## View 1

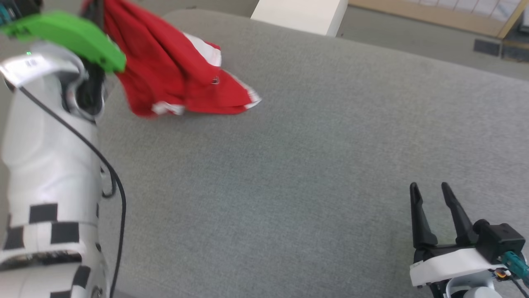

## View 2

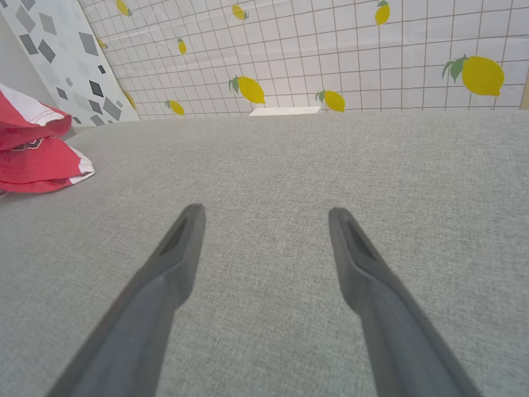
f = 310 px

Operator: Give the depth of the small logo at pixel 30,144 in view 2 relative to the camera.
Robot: 348 mm from the camera.
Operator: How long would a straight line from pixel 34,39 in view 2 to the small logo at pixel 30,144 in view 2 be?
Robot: Straight line: 1260 mm.
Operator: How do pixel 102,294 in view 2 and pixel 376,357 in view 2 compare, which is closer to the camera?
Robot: Closer: pixel 376,357 in view 2
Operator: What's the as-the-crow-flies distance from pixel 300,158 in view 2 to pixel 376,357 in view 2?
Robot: Roughly 214 mm in a straight line.
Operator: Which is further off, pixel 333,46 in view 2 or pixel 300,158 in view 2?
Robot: My answer is pixel 333,46 in view 2.
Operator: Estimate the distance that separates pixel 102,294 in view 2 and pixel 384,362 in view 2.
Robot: Somewhere around 189 mm.
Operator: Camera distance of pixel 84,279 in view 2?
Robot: Its depth is about 217 mm.
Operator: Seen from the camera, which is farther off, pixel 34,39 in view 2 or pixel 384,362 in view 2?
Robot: I'd go with pixel 34,39 in view 2.
